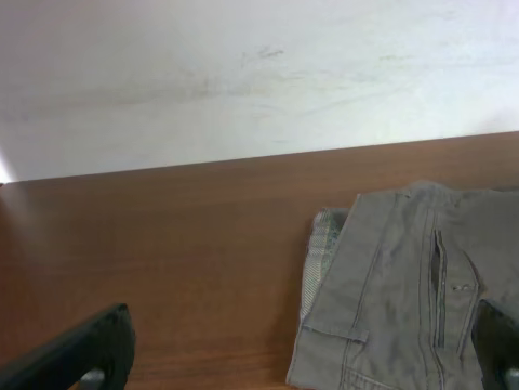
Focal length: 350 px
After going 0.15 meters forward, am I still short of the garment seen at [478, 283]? yep
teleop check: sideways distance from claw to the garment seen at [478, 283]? right by 16.2 centimeters
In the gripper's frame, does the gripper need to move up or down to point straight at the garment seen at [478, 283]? down
